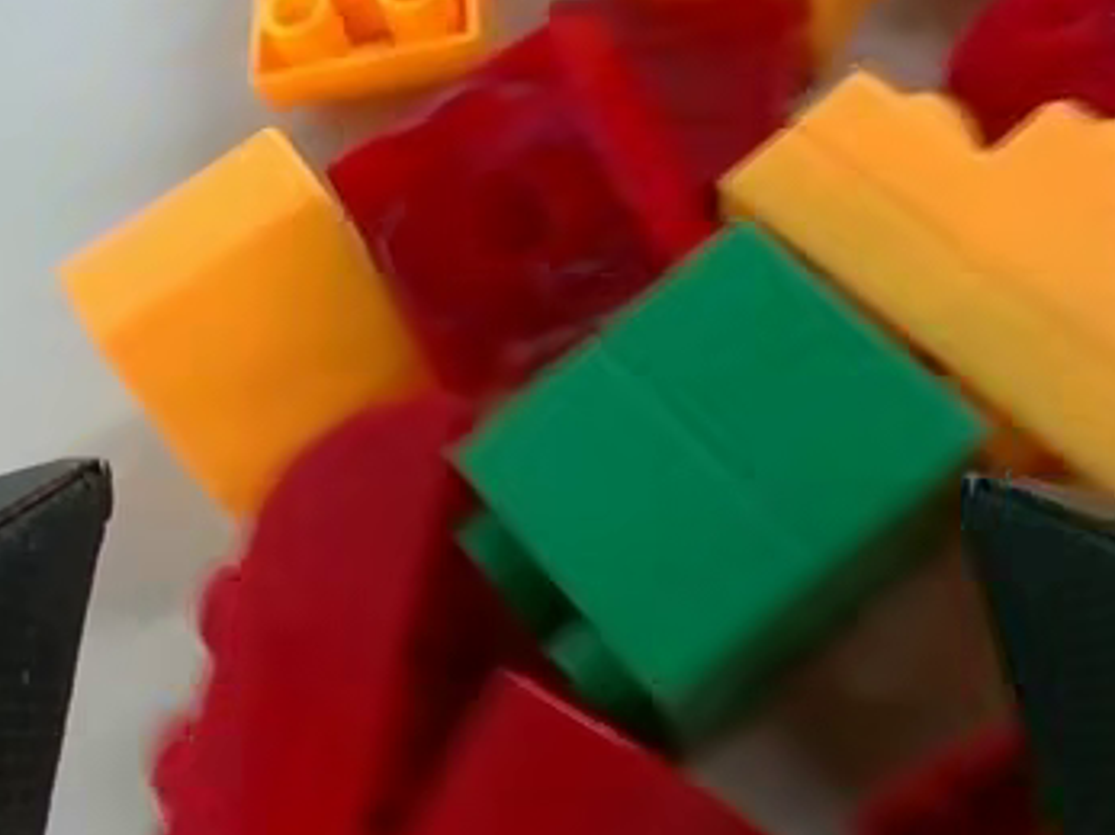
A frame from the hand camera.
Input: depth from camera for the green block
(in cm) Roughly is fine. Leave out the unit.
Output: 11
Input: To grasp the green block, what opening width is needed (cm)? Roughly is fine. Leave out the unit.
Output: 4
